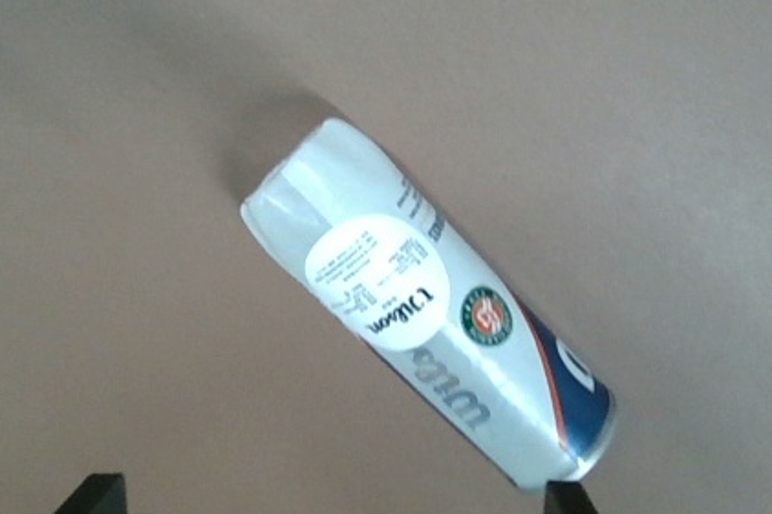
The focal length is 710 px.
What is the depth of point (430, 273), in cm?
32.7
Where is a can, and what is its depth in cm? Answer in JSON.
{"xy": [344, 222], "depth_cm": 31.7}
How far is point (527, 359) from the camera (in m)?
0.343
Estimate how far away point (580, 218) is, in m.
0.386
